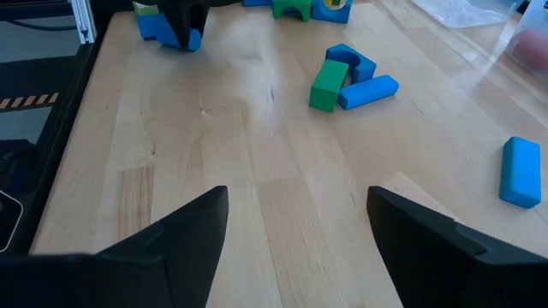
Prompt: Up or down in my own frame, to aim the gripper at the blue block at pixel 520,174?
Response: For pointing at the blue block at pixel 520,174, the required vertical shift in the gripper's frame is down.

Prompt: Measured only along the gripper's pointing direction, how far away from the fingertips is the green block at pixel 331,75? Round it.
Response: The remaining forward travel before the fingers are even with the green block at pixel 331,75 is 24 centimeters.

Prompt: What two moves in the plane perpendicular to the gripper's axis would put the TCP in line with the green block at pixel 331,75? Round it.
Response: The in-plane displacement from the gripper axis to the green block at pixel 331,75 amounts to 6 centimeters to the right and 3 centimeters up.

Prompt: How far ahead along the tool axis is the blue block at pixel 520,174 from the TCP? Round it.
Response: The along-axis distance from the fingertips to the blue block at pixel 520,174 works out to 13 centimeters.

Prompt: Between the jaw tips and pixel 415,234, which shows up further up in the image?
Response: In the image, the jaw tips appear further up.

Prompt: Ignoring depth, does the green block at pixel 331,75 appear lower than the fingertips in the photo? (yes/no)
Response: No.

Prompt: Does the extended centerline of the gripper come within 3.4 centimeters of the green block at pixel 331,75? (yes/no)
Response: no

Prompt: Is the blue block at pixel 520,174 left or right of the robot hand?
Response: Relative to my fingers, the blue block at pixel 520,174 is on my right.

